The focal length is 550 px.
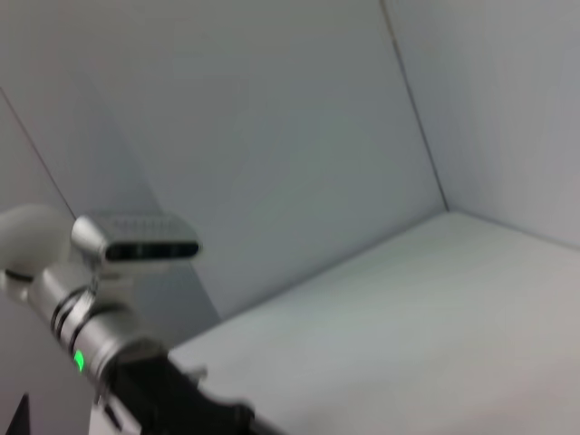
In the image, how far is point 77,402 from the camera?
4.032 feet

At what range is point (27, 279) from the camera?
1.456ft

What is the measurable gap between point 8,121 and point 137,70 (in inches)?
21.04

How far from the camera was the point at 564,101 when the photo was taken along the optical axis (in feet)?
1.73

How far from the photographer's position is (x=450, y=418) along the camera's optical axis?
455mm

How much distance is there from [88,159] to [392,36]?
67.2cm

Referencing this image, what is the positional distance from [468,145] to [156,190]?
416 millimetres

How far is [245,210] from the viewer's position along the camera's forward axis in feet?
2.52

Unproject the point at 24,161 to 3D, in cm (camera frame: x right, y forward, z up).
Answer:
(-54.5, 111.5, 11.5)

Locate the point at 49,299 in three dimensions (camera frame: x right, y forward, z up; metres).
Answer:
(-0.188, 0.422, -0.061)

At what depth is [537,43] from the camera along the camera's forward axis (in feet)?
1.74

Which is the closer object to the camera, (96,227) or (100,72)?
(96,227)

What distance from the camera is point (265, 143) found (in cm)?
75.3

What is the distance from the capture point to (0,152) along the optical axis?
110.1cm

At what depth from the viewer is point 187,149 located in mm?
728

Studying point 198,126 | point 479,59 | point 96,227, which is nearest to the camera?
point 96,227

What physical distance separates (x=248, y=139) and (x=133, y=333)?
41.2 centimetres

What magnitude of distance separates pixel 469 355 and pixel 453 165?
34.2cm

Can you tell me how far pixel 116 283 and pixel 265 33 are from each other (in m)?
0.45

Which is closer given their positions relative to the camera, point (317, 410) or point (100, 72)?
point (317, 410)

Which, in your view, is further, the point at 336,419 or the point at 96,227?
the point at 336,419

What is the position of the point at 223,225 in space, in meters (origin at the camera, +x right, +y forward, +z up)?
(-0.101, 0.764, -0.009)

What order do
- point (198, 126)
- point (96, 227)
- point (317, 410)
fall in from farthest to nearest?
point (198, 126) → point (317, 410) → point (96, 227)
